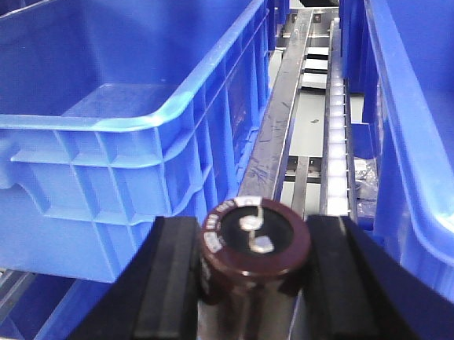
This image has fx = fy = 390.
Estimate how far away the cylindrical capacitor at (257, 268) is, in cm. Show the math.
Real size ~ 2.3 cm
Edges: (202, 267), (304, 270)
Size in pixels = sqrt((304 - 202)**2 + (270 - 267)**2) = 102 px
Depth = focal length * real size / size in pixels = 390 * 2.3 / 102 = 8.8 cm
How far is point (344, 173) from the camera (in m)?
0.465
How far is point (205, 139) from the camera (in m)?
0.298
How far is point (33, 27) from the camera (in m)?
0.509
